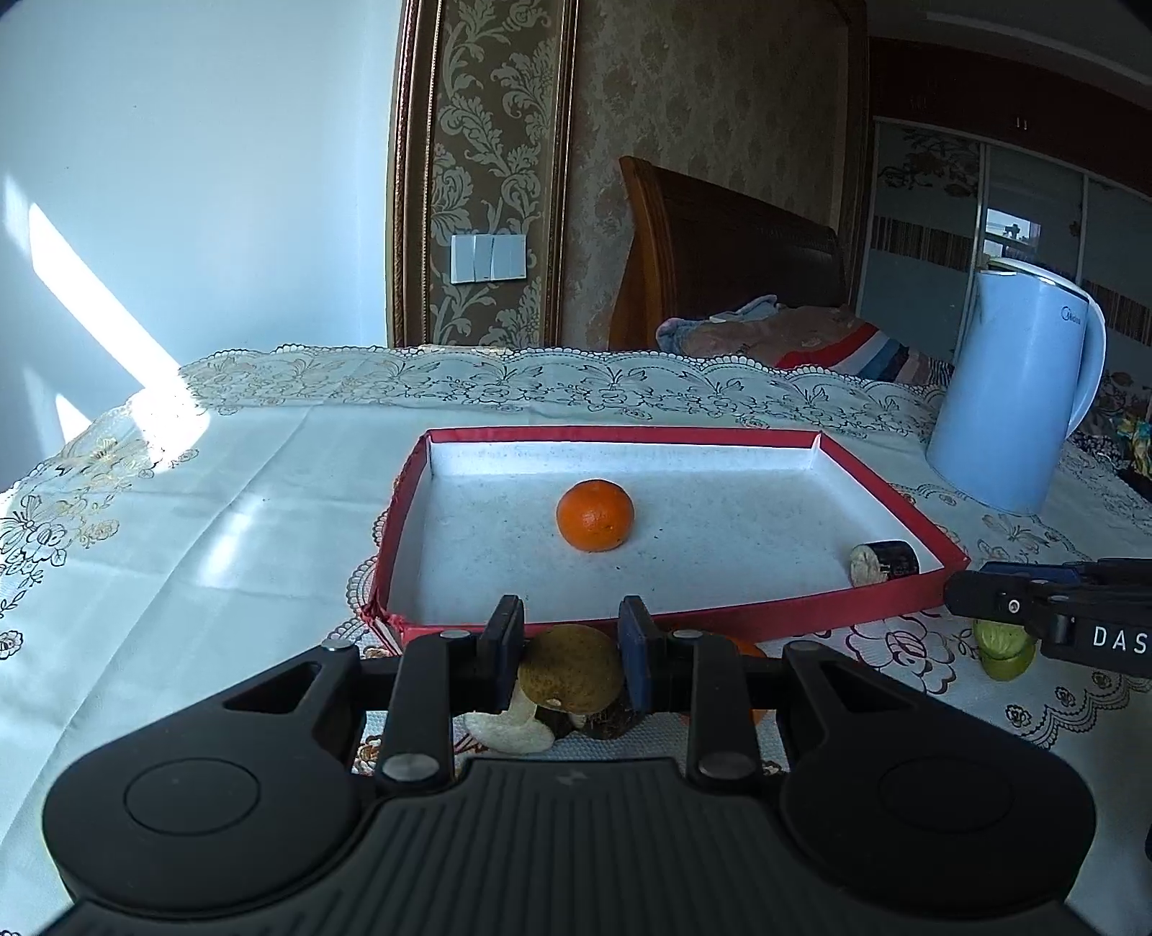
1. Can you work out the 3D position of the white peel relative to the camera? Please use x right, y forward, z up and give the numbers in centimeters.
-2.0, 17.3, -8.7
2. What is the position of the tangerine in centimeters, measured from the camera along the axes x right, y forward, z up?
1.3, 29.2, -2.0
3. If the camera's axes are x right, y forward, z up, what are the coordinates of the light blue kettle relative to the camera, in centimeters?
41.2, 36.5, 8.2
